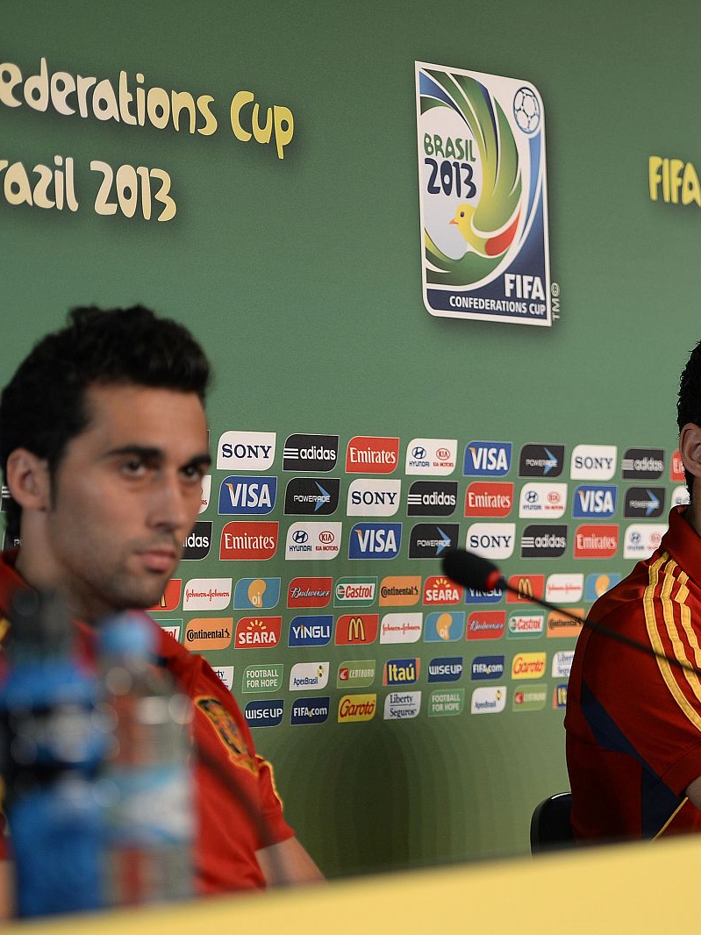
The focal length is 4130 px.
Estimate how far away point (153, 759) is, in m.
2.967
